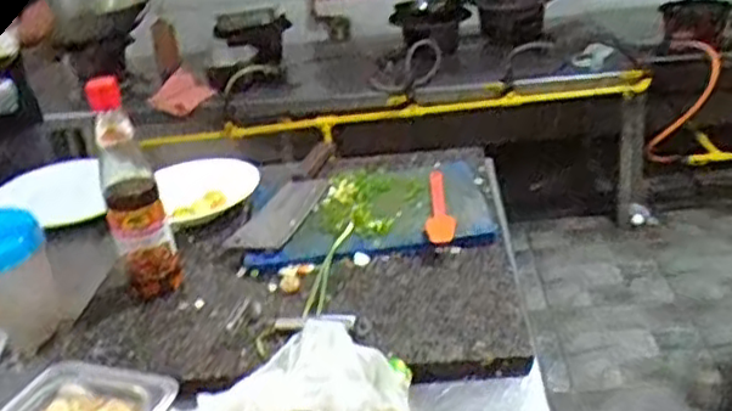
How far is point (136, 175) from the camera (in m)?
0.955
